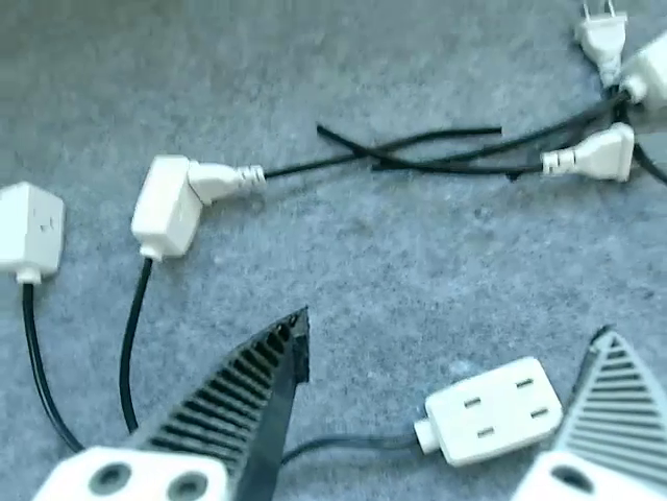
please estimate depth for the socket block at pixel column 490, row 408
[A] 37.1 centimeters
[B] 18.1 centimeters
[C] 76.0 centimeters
[B]
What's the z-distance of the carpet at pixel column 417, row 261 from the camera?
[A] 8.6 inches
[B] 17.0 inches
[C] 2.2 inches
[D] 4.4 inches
[A]
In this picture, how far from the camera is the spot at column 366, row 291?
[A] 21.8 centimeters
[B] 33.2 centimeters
[A]
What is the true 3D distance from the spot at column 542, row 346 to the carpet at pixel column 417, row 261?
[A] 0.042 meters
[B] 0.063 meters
[B]
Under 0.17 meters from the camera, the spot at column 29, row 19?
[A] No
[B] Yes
[A]
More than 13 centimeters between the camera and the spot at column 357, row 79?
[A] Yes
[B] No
[A]
